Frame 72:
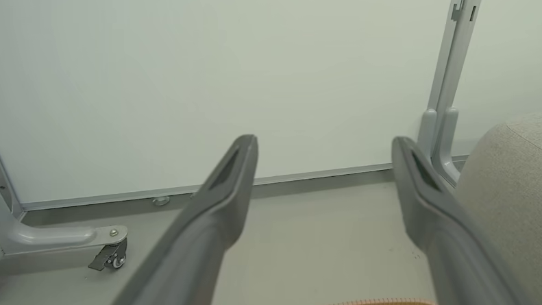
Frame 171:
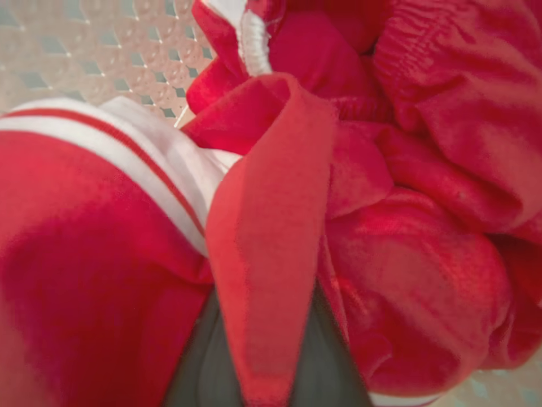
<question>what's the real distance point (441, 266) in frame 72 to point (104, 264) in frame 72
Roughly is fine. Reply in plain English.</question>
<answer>Roughly 72 centimetres in a straight line.</answer>
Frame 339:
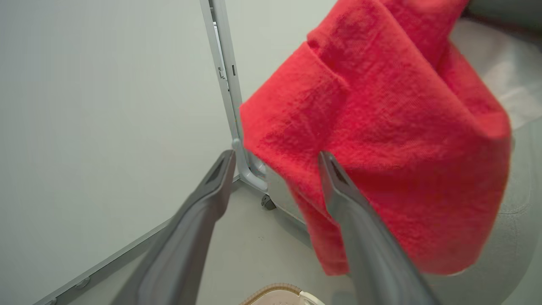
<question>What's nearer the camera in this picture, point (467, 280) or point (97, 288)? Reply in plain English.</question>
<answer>Point (467, 280) is nearer the lens.</answer>
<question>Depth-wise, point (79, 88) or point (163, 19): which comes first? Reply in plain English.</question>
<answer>Point (79, 88), I think.</answer>
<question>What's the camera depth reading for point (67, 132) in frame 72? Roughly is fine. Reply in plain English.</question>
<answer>Somewhere near 70 centimetres.</answer>
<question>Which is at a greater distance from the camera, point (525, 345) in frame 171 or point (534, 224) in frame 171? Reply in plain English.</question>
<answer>Point (525, 345) in frame 171 lies farther out.</answer>
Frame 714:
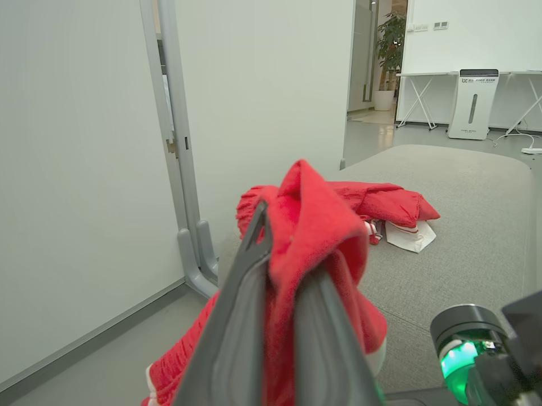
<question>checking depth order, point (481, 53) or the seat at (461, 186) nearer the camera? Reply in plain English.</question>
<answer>It looks like the seat at (461, 186) is nearer.</answer>
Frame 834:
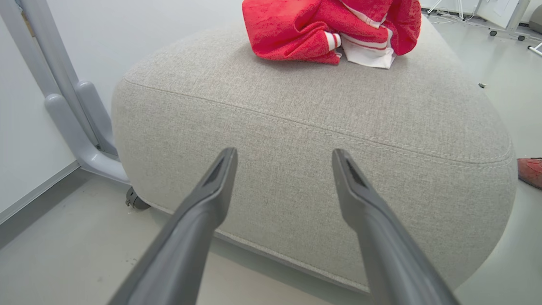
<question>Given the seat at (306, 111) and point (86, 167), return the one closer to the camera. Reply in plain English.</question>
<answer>The seat at (306, 111) is closer.</answer>
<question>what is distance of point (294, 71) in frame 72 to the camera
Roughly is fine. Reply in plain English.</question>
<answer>The depth is 71 centimetres.</answer>
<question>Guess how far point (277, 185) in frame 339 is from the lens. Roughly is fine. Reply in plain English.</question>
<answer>Around 58 centimetres.</answer>
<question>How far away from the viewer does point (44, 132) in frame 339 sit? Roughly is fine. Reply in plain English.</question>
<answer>Its depth is about 42 centimetres.</answer>
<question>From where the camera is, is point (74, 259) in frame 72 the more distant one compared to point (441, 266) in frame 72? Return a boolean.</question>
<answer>true</answer>
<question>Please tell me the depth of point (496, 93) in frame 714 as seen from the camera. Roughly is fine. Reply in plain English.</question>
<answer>I'd estimate 286 centimetres.</answer>
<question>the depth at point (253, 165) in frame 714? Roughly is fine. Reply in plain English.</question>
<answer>97 centimetres.</answer>
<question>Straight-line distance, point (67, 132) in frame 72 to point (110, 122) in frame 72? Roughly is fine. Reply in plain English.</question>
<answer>It comes to 8 centimetres.</answer>
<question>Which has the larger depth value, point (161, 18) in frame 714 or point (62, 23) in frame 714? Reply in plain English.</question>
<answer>I'd go with point (161, 18) in frame 714.</answer>
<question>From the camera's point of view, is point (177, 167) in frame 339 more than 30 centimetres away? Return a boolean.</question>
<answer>true</answer>
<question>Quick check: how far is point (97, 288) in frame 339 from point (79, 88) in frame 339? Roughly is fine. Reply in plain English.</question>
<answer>Roughly 57 centimetres in a straight line.</answer>
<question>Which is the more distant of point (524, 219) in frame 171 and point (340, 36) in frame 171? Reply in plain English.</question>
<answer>I think point (340, 36) in frame 171.</answer>
